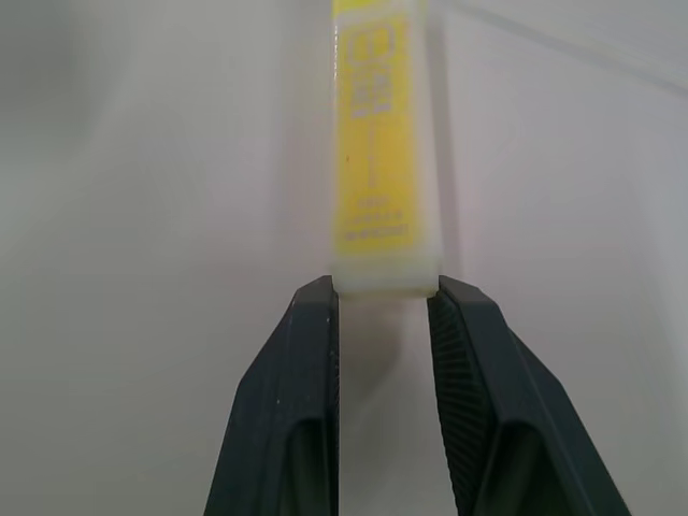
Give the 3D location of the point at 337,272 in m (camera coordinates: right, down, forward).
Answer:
(0.000, 0.003, 0.084)

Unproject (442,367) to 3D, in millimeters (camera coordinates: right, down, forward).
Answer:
(19, 20, 76)

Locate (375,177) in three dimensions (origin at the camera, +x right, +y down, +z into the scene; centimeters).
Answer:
(0.8, -1.6, 8.6)

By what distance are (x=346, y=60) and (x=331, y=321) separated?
6.0cm

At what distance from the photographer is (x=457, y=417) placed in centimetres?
6.9

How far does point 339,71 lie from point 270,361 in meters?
0.066

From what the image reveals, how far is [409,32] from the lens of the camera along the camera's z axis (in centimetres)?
9.6

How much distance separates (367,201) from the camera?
8.5cm

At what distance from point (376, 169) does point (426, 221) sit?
0.048ft

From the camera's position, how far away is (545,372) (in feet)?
0.207

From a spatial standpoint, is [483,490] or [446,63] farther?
[446,63]

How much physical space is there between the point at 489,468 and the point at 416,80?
7.7cm

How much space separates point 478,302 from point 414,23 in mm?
66

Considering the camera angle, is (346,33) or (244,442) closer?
(244,442)

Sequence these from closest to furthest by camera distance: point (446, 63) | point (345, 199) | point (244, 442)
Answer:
1. point (244, 442)
2. point (345, 199)
3. point (446, 63)

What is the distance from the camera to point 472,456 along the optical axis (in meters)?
0.064

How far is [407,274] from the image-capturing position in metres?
0.083

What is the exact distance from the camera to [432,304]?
3.33 inches

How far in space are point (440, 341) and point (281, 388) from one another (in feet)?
0.104

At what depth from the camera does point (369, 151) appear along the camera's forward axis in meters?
0.087

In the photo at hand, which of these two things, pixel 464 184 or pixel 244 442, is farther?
pixel 464 184

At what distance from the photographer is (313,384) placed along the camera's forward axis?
0.206 feet

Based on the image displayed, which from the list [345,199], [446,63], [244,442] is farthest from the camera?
[446,63]
